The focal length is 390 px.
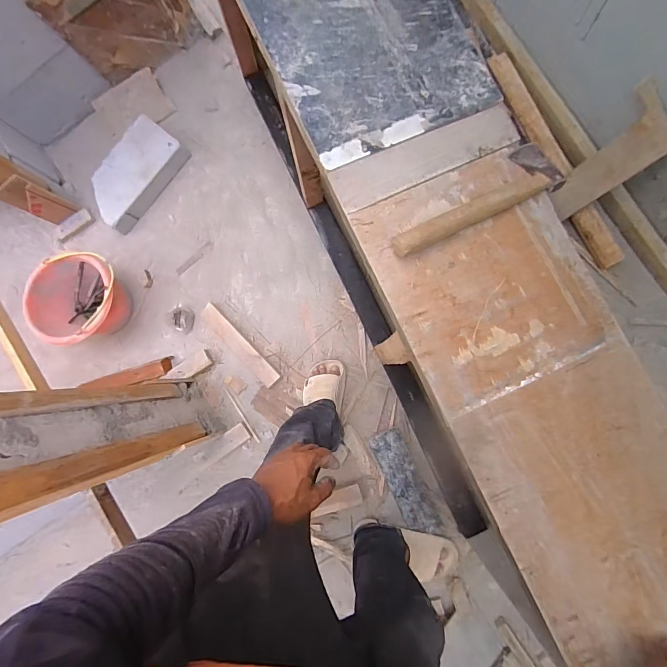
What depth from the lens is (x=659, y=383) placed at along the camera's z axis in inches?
43.17

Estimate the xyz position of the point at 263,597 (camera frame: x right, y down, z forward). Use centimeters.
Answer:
(-8.4, 31.7, 47.0)

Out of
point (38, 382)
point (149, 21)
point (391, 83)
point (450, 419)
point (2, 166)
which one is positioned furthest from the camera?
point (149, 21)

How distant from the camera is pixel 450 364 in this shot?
61.0 centimetres

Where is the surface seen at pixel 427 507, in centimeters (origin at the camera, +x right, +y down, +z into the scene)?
(27.4, 51.0, 114.7)

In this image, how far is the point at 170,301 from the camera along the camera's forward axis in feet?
4.463

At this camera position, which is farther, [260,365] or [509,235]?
[260,365]

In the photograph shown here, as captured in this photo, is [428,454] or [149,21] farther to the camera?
[149,21]

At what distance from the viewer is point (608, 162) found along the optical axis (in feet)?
3.428

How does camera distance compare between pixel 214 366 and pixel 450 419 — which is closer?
pixel 450 419

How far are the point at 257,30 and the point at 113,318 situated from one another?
1.064m

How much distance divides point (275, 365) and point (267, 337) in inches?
3.92

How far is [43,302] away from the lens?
125.5cm

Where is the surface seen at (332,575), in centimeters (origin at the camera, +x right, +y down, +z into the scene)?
(-0.4, 71.7, 116.3)

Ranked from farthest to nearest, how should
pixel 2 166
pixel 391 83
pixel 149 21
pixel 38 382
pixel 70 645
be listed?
pixel 149 21 > pixel 2 166 > pixel 38 382 > pixel 391 83 > pixel 70 645

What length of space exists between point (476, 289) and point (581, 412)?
0.241 meters

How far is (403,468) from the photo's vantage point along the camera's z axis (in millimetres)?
1160

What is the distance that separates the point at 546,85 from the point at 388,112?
0.794 meters

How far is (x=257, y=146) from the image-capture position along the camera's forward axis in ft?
4.483

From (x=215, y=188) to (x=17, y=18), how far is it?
66.3cm

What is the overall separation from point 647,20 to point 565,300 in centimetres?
80.3

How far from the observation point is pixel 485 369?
0.605 metres

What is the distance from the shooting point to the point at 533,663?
1034 millimetres
